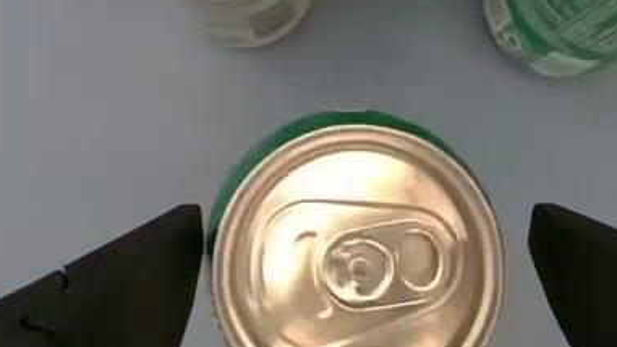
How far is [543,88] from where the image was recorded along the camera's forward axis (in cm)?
22.7

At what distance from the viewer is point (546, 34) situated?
181 millimetres

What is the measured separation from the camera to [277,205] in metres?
0.096

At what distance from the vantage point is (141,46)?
225 millimetres

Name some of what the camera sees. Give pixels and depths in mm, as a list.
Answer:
- upright green can [353,265]: 96 mm

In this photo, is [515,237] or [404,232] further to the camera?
[515,237]

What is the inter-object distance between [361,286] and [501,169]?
151 millimetres

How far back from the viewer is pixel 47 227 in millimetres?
221

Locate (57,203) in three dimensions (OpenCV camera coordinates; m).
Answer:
(-0.105, 0.012, 0.221)

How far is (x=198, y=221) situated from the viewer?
104 millimetres

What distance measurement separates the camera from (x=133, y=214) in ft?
0.728

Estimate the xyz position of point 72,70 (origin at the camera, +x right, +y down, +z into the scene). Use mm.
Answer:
(-101, -44, 223)

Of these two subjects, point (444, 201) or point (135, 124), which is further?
point (135, 124)

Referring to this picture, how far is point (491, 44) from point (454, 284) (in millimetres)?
161

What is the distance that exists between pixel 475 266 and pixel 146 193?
159 millimetres

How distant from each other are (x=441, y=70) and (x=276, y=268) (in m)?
0.159

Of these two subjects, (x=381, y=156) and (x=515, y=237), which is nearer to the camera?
(x=381, y=156)

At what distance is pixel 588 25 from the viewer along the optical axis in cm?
16.0
